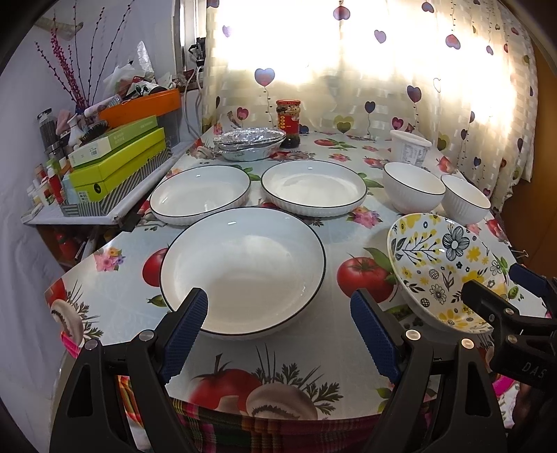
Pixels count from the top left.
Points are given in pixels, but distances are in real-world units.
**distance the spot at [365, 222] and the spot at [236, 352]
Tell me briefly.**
Around 24.7 centimetres.

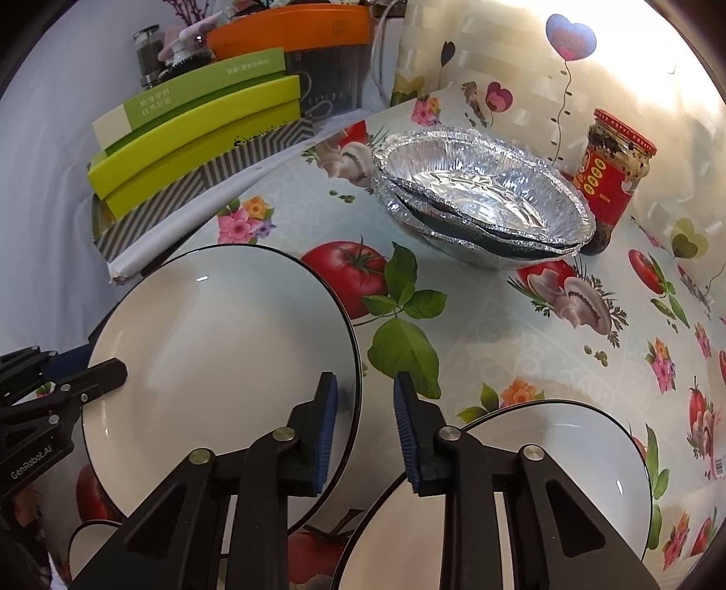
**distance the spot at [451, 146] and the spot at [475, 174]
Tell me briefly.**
Around 3.8 centimetres.

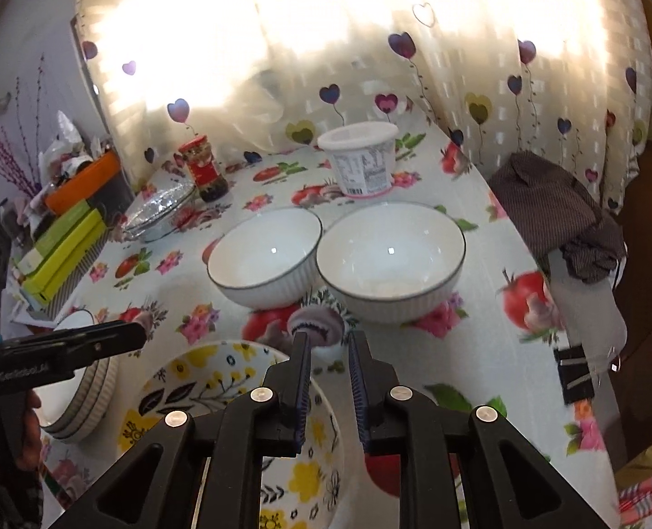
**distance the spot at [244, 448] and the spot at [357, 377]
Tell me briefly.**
Around 4.5 centimetres.

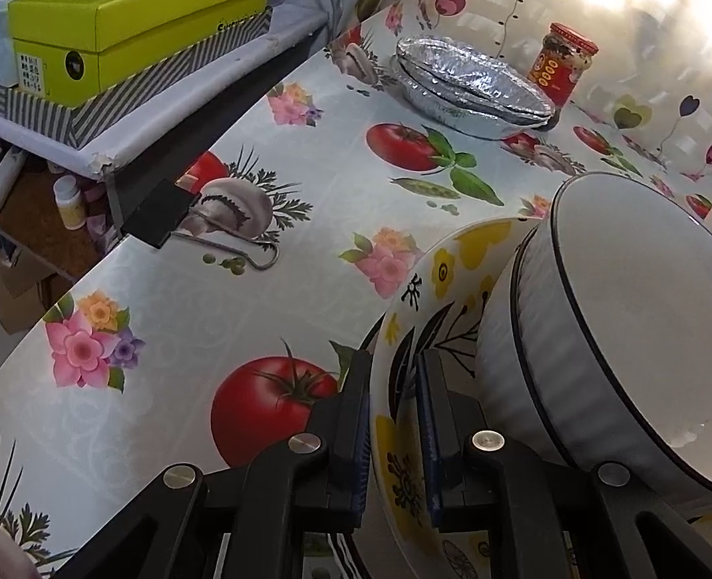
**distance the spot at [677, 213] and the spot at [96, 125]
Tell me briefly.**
Around 36.8 centimetres.

